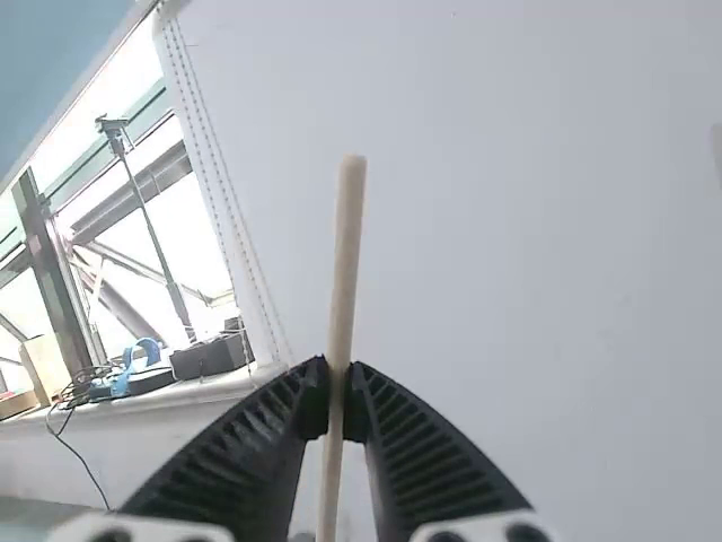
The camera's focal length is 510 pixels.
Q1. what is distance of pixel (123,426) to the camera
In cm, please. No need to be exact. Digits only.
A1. 102

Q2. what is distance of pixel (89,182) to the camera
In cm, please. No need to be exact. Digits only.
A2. 141

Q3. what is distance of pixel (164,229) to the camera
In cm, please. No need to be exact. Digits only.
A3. 123

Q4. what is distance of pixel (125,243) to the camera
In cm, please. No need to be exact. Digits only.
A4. 138

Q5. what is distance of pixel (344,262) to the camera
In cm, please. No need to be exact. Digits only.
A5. 12

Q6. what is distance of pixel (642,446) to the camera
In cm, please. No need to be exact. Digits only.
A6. 48

